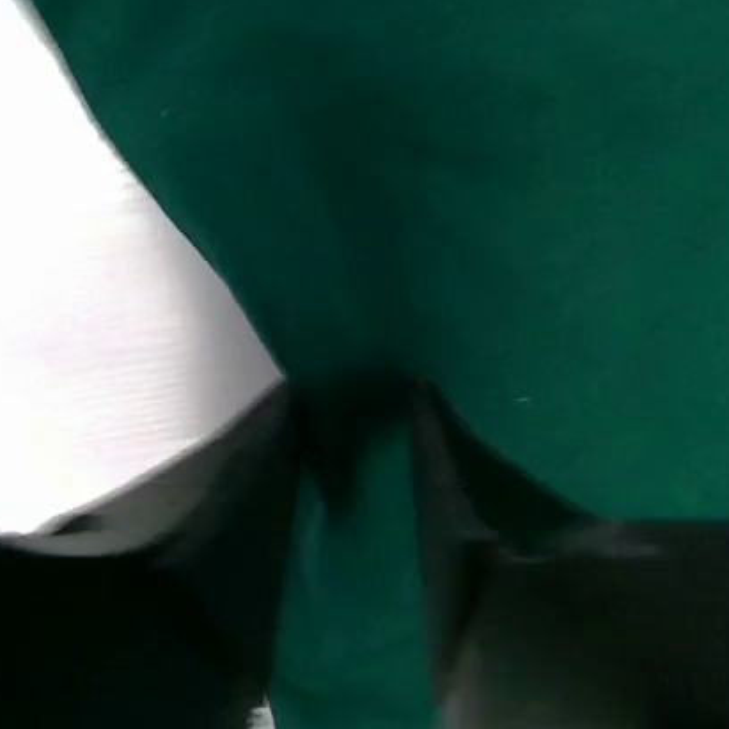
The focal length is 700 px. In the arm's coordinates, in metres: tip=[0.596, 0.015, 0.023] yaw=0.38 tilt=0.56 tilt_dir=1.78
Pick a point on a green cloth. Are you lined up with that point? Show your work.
Green cloth: at (584, 153)
Going straight down, the gripper lands at: (357, 385)
Offset right in the picture ~ 0.045 m
Offset up in the picture ~ 0.049 m
Picture right, in the arm's axes = (cos(yaw), sin(yaw)) = (cos(0.38), sin(0.38)) = (0.929, 0.371)
Picture up, in the arm's axes = (-sin(yaw), cos(yaw)) = (-0.371, 0.929)
Move = offset right * picture right + offset up * picture up = 0.045 * (0.929, 0.371) + 0.049 * (-0.371, 0.929) = (0.024, 0.062) m
Goal = tip + move = (0.596, 0.015) + (0.024, 0.062) = (0.620, 0.077) m
Distance to move = sqrt(0.024**2 + 0.062**2) = 0.066 m
Lined up (within 0.02 m)? 0.066 >= 0.02, so no
